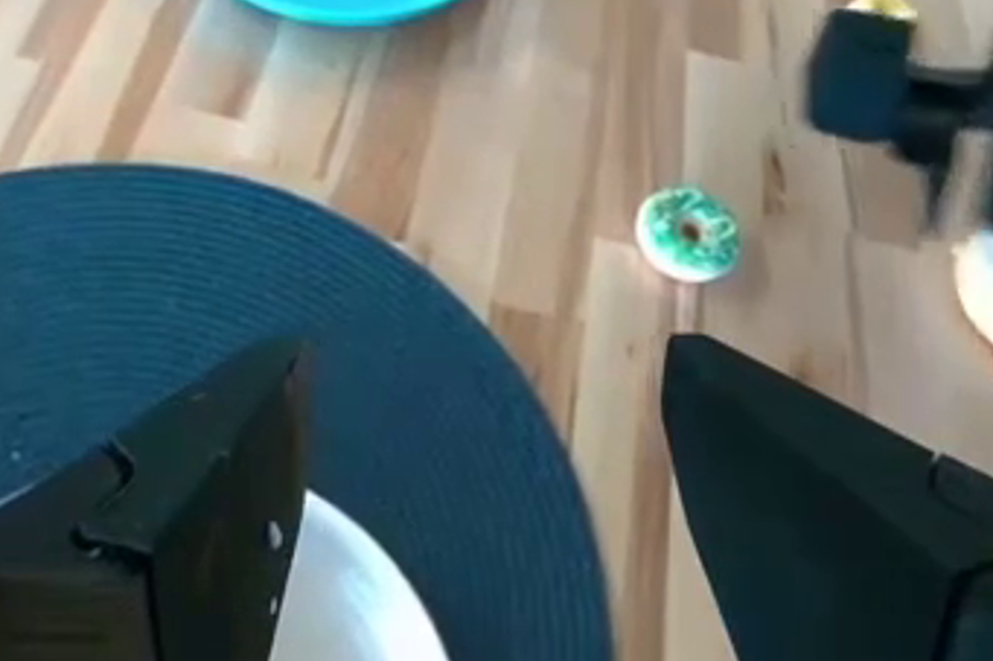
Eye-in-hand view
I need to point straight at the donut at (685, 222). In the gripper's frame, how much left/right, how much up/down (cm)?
Right 11.8 centimeters, down 10.6 centimeters.
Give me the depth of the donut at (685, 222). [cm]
~46.4 centimeters.
